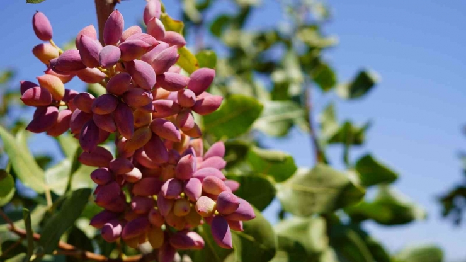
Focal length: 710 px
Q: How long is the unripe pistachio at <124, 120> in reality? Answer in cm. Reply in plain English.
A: Best guess, 2.2 centimeters.
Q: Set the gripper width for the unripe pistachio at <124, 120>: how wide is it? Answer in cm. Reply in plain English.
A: Probably around 1.1 centimeters.
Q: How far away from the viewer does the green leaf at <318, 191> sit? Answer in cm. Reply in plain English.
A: I'd say 59.0 centimeters.
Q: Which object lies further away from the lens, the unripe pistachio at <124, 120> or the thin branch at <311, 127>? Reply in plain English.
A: The thin branch is the farther one.
